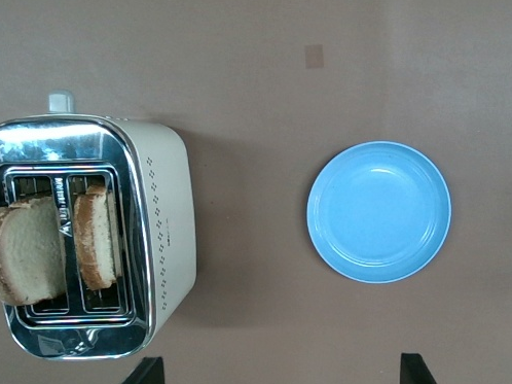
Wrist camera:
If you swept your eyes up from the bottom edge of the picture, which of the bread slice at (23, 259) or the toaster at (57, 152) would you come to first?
The bread slice.
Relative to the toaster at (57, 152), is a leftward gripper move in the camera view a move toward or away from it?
Toward.
